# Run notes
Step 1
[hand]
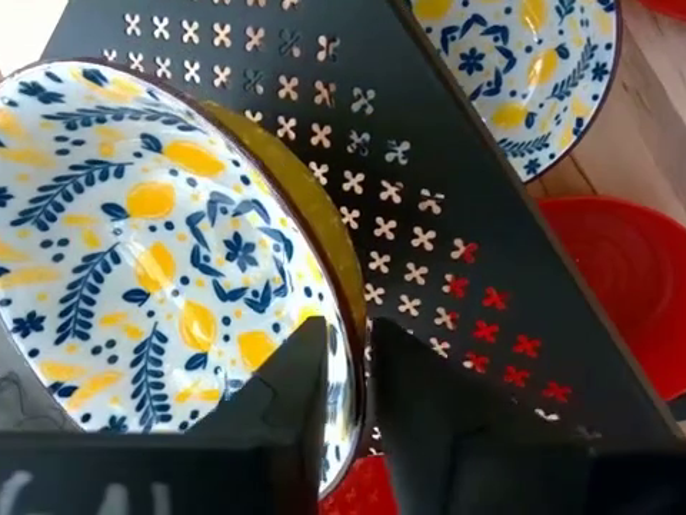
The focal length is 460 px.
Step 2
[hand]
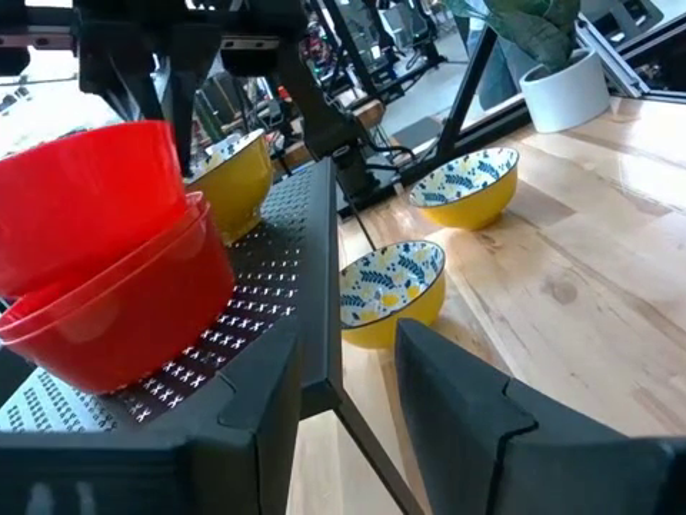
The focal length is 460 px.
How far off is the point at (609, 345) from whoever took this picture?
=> 28.6 centimetres.
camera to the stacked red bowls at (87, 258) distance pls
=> Estimated at 17.7 centimetres.
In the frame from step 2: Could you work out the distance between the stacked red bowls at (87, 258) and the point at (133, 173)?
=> ~3.9 centimetres
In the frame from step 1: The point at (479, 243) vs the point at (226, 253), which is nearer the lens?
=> The point at (479, 243).
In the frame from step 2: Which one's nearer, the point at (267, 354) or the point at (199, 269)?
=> It looks like the point at (267, 354) is nearer.
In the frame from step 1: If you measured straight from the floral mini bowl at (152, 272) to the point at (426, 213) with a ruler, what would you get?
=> Around 10.0 centimetres.
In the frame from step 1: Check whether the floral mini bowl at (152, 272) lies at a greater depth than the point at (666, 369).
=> No
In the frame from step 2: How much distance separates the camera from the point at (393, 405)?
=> Its depth is about 32.3 centimetres.
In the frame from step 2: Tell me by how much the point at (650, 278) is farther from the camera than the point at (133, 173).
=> Something like 13.1 centimetres.
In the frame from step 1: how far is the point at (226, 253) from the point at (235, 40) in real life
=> Roughly 6.7 centimetres in a straight line.
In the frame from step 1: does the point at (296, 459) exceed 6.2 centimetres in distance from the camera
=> No
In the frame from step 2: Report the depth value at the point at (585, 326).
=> Somewhere near 30.7 centimetres.
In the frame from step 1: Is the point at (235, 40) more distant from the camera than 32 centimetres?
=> No
